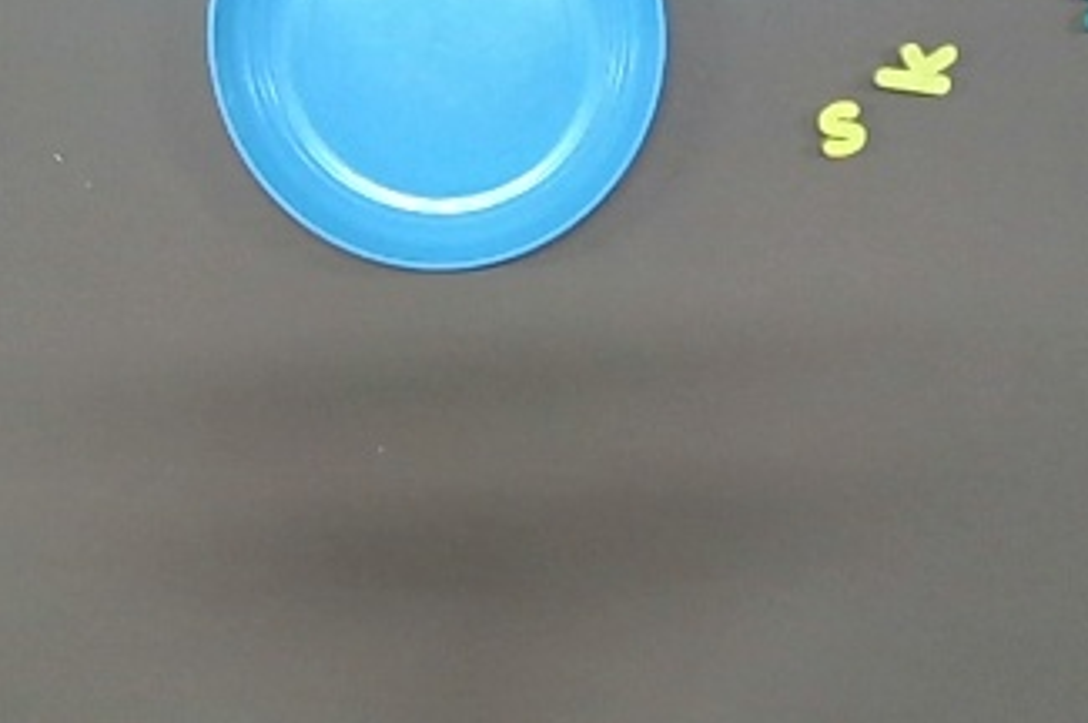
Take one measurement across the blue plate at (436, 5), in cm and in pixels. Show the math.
Physical size ≈ 19.6 cm
Edge pixels: (212, 36), (664, 36)
Apparent size = 664 − 212 = 452 px
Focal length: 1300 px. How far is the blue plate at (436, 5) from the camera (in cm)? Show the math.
Depth = focal length × physical size / apparent size = 1300 × 19.6 / 452 = 56.4 cm
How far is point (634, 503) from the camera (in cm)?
62.9
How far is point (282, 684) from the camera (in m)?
0.654
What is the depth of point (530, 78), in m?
0.579
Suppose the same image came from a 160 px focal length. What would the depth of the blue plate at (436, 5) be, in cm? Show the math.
Depth = focal length × physical size / apparent size = 160 × 19.6 / 452 = 6.9 cm
